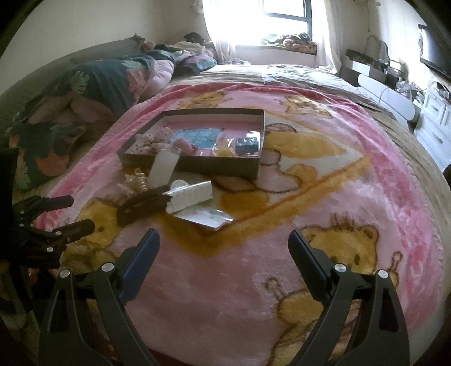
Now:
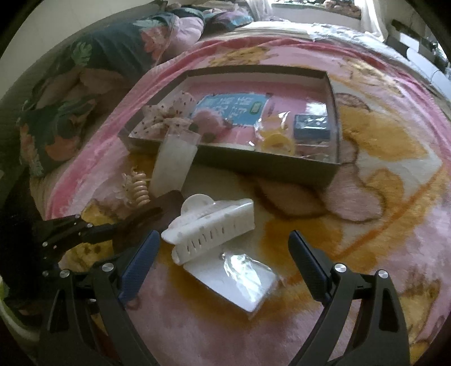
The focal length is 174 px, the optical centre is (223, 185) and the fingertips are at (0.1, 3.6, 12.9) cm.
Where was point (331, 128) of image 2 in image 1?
[258, 143]
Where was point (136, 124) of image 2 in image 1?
[129, 146]
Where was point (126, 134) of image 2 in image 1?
[123, 152]
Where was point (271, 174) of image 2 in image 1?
[222, 172]
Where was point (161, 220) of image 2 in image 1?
[157, 201]
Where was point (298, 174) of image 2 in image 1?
[237, 168]
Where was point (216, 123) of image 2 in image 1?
[187, 146]
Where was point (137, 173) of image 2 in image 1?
[138, 172]
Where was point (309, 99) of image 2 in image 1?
[250, 129]
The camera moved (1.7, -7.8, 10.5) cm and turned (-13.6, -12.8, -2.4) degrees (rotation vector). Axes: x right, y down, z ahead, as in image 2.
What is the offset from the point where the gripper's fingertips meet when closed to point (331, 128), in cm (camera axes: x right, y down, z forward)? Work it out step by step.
In image 1: (258, 143)
Lens distortion: too large to triangulate
Depth by eye ≈ 15.4 cm
Right of the camera ≈ 11.6 cm
Down from the camera ≈ -6.2 cm
From the fingertips = (right, down, depth) − fingertips = (11.6, -6.2, 15.4) − (0.1, 3.6, 12.9) = (11.5, -9.8, 2.5) cm
If I closed now, would that point be between the fingertips? no
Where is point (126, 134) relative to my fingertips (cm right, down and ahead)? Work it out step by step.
In image 1: (123, 152)
Lens distortion: too large to triangulate
Depth by eye ≈ 24.8 cm
Right of the camera ≈ -16.1 cm
Down from the camera ≈ -8.4 cm
From the fingertips = (right, down, depth) − fingertips = (-16.1, -8.4, 24.8) − (0.1, 3.6, 12.9) = (-16.2, -12.0, 11.9) cm
If I closed now, would that point be between the fingertips? no
